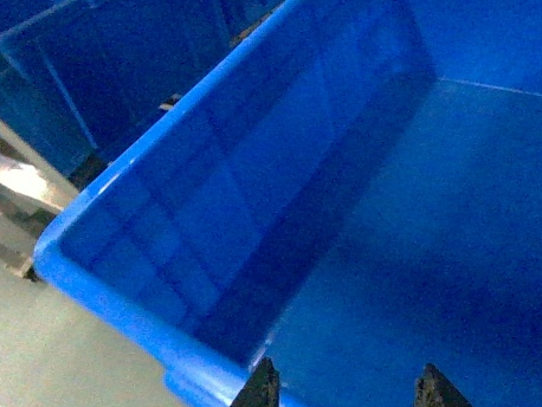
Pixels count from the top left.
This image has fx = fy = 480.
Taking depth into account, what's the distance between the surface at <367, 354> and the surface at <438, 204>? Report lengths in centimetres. 15.3
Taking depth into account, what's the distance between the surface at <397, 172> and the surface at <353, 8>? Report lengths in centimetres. 16.4
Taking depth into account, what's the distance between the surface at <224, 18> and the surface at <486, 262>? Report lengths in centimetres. 52.9
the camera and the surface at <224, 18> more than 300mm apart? Yes
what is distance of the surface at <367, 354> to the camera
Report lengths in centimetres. 33.7
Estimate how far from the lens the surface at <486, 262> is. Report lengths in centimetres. 36.6
